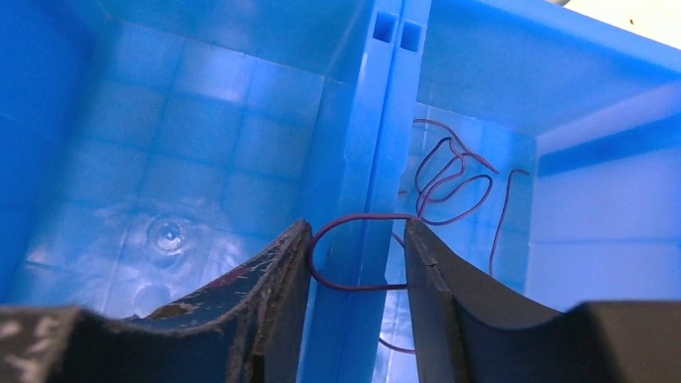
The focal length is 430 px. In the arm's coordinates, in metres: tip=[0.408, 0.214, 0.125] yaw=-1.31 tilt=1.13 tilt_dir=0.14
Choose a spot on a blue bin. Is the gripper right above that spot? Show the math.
Blue bin: at (567, 97)
Going straight down, the gripper lands at: (359, 226)
Offset right in the picture ≈ 0.128 m
Offset up in the picture ≈ 0.080 m
Picture right, in the arm's axes = (cos(yaw), sin(yaw)) = (cos(-1.31), sin(-1.31)) = (0.258, -0.966)
Picture up, in the arm's axes = (-sin(yaw), cos(yaw)) = (0.966, 0.258)
Move = offset right · picture right + offset up · picture up = 0.128 · (0.258, -0.966) + 0.080 · (0.966, 0.258) = (0.110, -0.103) m
Target = tip + move = (0.408, 0.214) + (0.110, -0.103) = (0.518, 0.111) m
Distance to move = √(0.110² + (-0.103)²) = 0.151 m
Lined up (within 0.02 m)? 0.151 ≥ 0.02, so no
